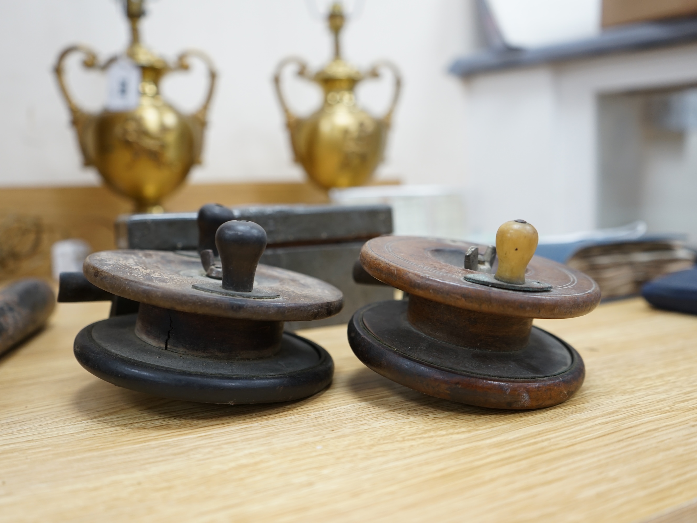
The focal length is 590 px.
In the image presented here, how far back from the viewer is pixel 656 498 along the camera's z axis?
0.34m

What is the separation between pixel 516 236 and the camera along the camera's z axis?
45cm

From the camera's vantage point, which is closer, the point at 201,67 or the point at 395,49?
the point at 201,67

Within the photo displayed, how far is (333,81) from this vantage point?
4.03 feet

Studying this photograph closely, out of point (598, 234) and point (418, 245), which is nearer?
point (418, 245)

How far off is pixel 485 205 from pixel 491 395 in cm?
135

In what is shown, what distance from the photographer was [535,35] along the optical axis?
1.56 m

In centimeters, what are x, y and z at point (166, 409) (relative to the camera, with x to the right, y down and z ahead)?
(-15, 12, 48)

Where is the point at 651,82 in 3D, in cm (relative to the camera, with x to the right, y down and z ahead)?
(70, -42, 138)

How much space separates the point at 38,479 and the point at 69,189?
0.97m

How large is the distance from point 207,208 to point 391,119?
82 centimetres

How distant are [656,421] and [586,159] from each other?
3.93 ft

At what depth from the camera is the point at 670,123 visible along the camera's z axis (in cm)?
142

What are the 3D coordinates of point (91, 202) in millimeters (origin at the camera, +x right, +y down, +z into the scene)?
(-534, -122, 1220)

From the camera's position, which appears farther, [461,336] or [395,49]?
[395,49]

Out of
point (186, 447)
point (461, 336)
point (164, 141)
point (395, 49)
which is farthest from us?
point (395, 49)

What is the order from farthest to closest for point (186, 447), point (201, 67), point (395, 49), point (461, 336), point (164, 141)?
point (395, 49)
point (201, 67)
point (164, 141)
point (461, 336)
point (186, 447)

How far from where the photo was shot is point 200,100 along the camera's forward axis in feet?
4.54

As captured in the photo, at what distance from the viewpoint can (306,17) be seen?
1486mm

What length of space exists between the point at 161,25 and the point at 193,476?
119 cm

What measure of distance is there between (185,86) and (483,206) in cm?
90

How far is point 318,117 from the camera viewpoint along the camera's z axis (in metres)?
1.21

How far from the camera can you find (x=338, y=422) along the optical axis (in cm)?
46
